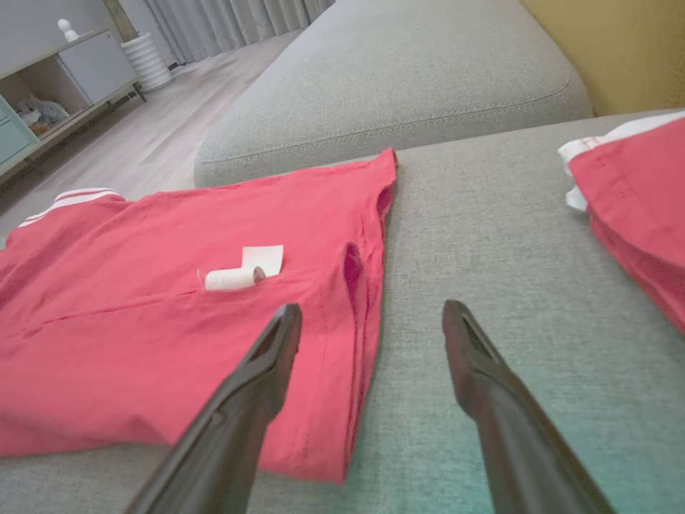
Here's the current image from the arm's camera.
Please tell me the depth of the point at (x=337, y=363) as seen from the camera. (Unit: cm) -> It's about 13 cm away.
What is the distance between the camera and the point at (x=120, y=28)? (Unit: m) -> Close to 2.72 m.
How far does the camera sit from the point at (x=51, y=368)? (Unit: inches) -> Estimated at 7 in.
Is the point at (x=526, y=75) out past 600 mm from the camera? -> No
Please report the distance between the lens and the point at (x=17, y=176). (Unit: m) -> About 2.11 m.
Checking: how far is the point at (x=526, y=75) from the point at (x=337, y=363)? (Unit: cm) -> About 42 cm.
